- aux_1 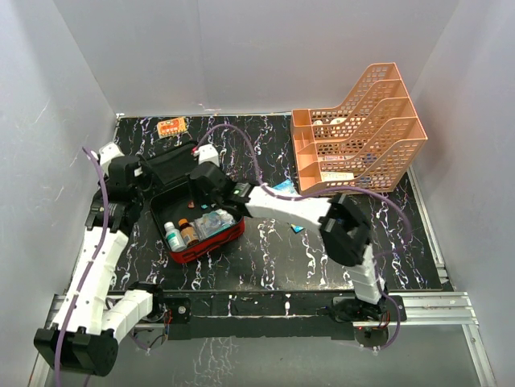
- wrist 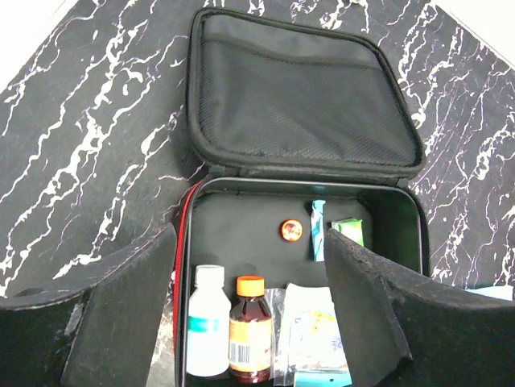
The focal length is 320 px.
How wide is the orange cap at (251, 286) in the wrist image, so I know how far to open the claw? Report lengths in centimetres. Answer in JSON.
{"estimate_cm": 2.8}
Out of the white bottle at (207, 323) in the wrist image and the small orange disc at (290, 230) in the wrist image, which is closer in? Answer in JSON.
{"estimate": "white bottle"}
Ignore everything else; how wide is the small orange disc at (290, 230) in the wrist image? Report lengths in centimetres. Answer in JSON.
{"estimate_cm": 2.8}
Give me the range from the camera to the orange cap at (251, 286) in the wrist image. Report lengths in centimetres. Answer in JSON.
{"estimate_cm": 32.3}
